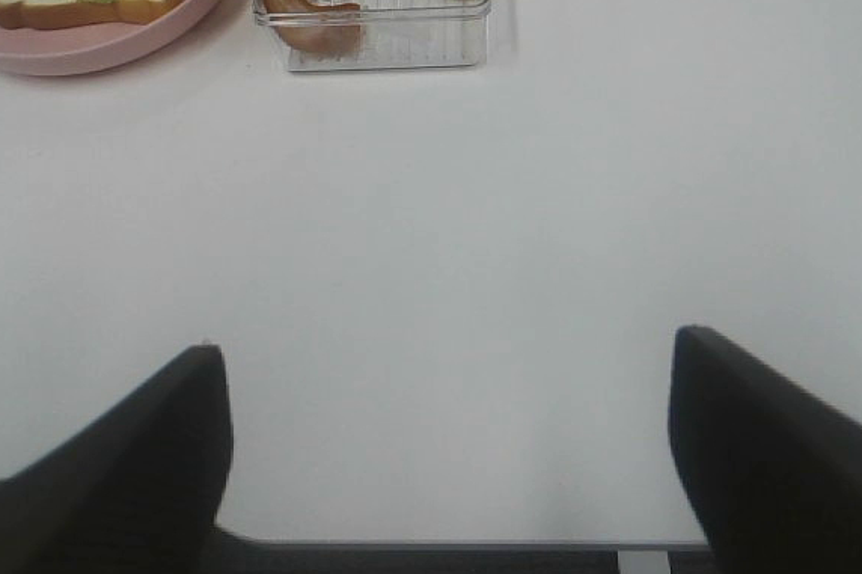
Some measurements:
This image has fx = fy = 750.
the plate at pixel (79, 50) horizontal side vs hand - left
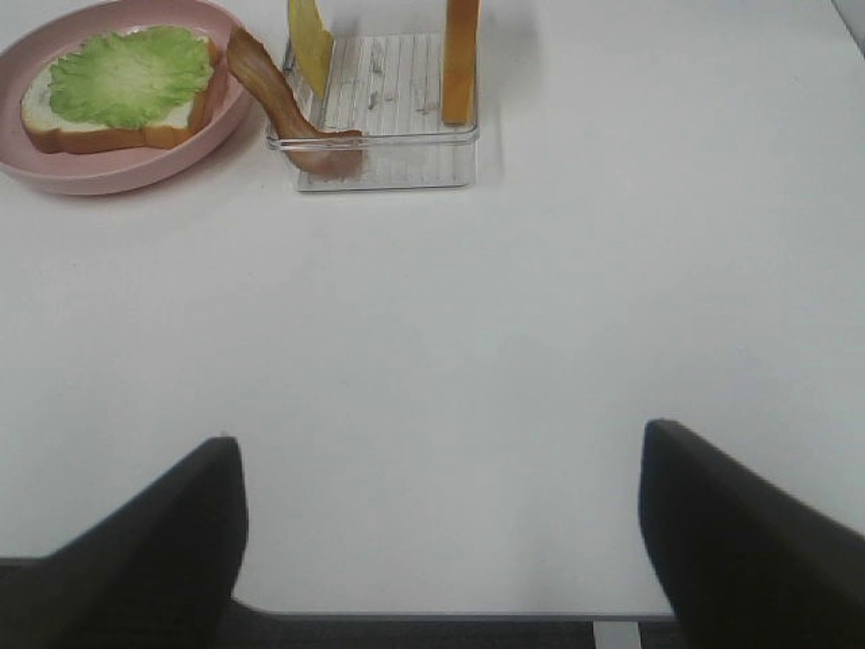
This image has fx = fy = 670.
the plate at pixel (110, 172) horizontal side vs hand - left
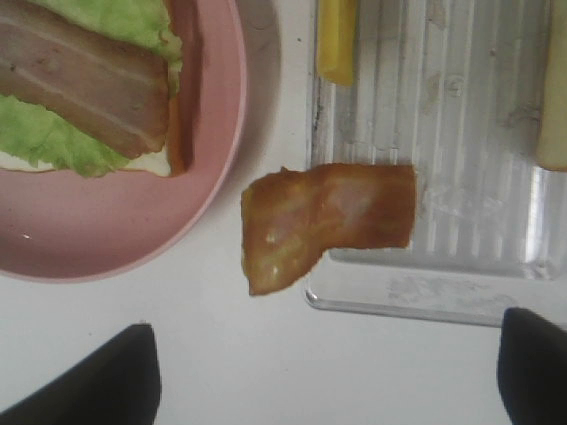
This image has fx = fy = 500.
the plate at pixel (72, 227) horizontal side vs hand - left
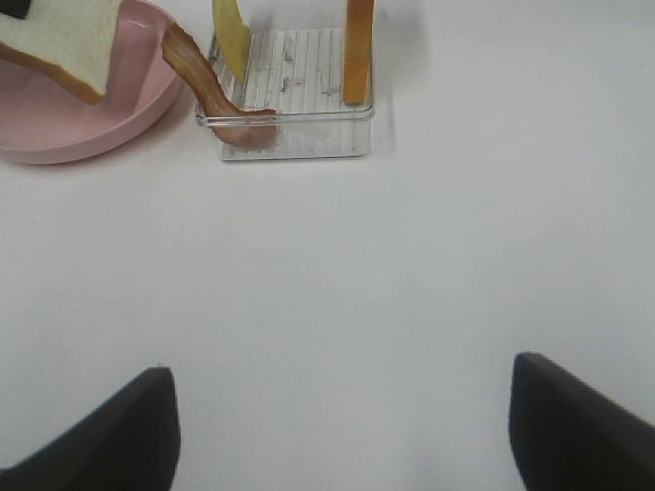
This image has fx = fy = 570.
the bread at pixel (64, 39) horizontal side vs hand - left
